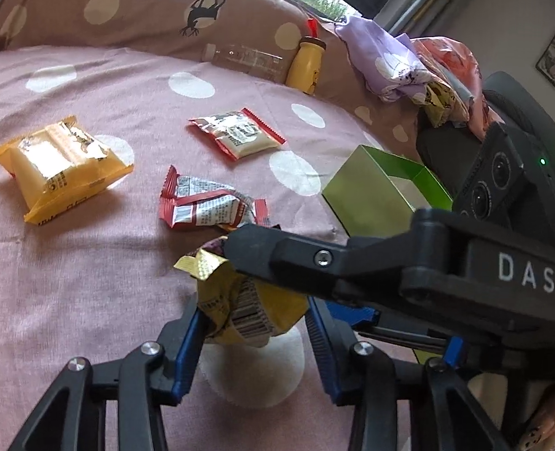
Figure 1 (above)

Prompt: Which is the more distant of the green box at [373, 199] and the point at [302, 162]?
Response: My answer is the point at [302, 162].

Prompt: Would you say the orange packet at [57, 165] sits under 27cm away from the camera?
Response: Yes.

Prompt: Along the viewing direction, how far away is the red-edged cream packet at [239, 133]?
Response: Approximately 25.1cm.

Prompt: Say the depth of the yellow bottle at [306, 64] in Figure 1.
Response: Roughly 48.4cm from the viewpoint.

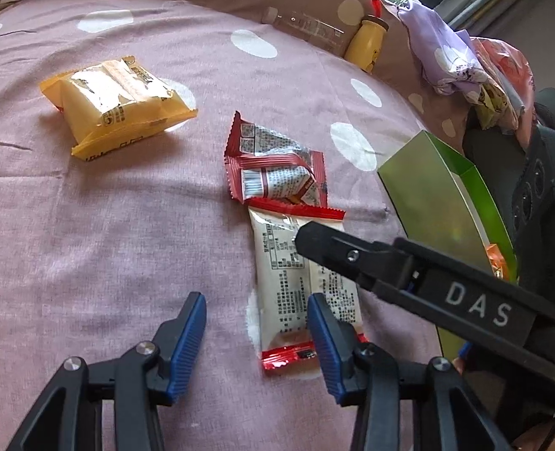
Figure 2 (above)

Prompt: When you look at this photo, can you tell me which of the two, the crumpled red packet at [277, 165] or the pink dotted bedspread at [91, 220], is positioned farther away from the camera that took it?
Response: The crumpled red packet, it's more distant.

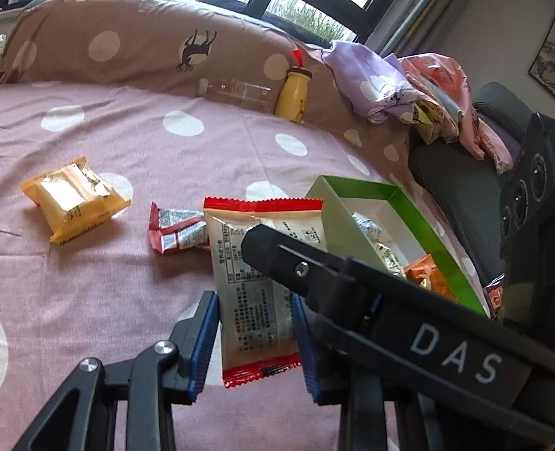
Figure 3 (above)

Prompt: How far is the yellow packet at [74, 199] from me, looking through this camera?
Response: 16.6cm or so.

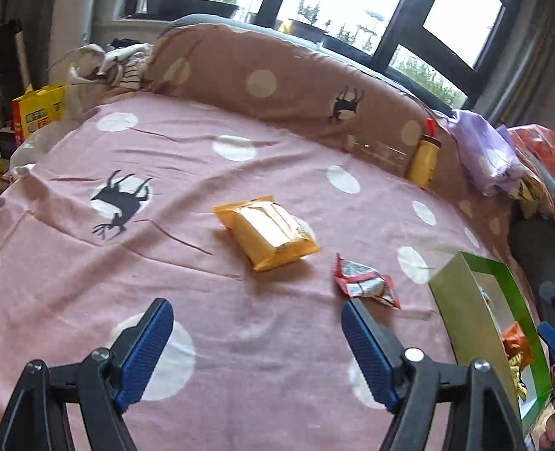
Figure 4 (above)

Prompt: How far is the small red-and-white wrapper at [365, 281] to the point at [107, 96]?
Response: Roughly 58.0cm in a straight line.

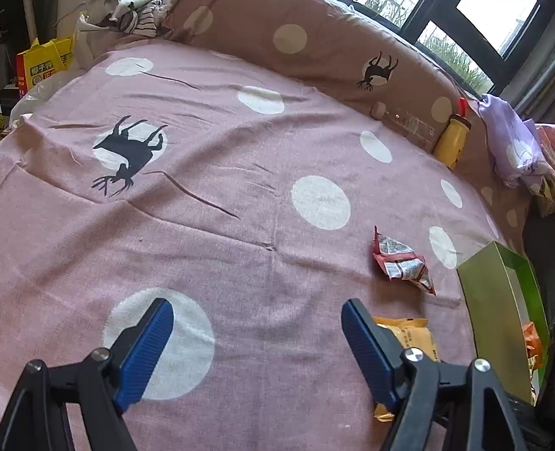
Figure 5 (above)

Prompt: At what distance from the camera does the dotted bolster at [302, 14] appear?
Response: About 39.0cm.

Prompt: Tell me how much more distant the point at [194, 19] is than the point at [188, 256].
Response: That's about 20.5cm.

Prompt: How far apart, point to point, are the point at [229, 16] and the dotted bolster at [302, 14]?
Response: approx 14.5cm

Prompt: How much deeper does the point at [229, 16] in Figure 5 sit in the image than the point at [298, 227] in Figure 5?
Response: That's about 15.9cm.

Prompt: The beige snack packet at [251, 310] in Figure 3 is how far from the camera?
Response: 11.6cm from the camera.

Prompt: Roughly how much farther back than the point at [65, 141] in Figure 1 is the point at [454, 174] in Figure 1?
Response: I'd say 59.1cm.

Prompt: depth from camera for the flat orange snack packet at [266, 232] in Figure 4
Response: Roughly 24.8cm.

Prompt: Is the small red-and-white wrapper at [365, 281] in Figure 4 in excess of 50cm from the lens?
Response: No.

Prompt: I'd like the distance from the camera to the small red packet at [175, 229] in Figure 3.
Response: The depth is 21.5cm.

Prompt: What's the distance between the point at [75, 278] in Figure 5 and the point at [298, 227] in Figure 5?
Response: They're about 17.8cm apart.

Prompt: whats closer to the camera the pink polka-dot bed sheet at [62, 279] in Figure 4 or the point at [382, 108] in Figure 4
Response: The pink polka-dot bed sheet at [62, 279] in Figure 4 sits closer.

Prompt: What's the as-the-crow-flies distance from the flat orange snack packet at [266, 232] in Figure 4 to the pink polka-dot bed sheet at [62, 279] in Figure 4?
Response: Somewhere around 19.4cm.

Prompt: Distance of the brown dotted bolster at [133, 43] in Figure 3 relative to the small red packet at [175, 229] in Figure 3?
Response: Roughly 44.7cm in a straight line.

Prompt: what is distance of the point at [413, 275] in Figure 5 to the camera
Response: Estimated at 21.7cm.

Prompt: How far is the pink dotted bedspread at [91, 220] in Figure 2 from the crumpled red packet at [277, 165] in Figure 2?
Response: ~11.3cm

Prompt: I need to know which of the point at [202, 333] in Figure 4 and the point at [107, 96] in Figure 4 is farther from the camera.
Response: The point at [107, 96] in Figure 4 is further away.

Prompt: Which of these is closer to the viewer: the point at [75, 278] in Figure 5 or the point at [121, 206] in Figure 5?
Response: The point at [75, 278] in Figure 5 is closer to the camera.

